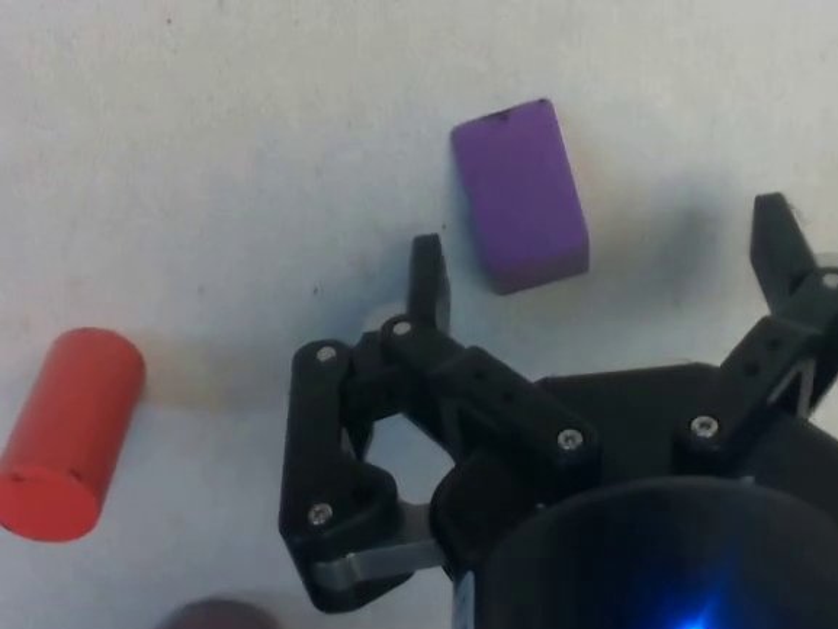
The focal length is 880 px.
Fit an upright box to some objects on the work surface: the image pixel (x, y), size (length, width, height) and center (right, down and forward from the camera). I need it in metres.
purple block: [529, 221], [0.049, 0.030, 0.028], [0.030, -0.031, 0.255] m

